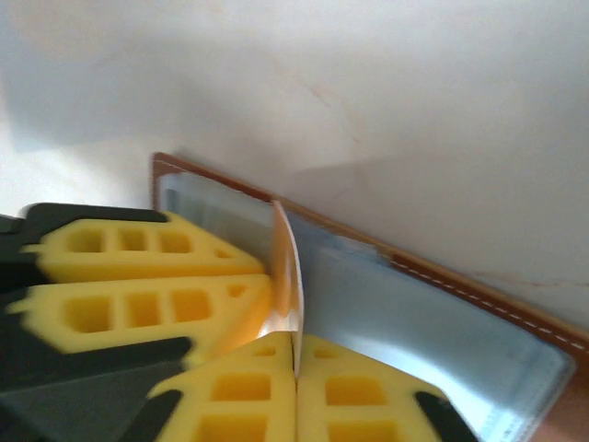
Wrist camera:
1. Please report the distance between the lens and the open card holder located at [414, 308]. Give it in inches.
Its depth is about 3.8 in.
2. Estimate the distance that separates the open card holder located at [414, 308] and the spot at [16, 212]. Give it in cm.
Just about 31.0 cm.
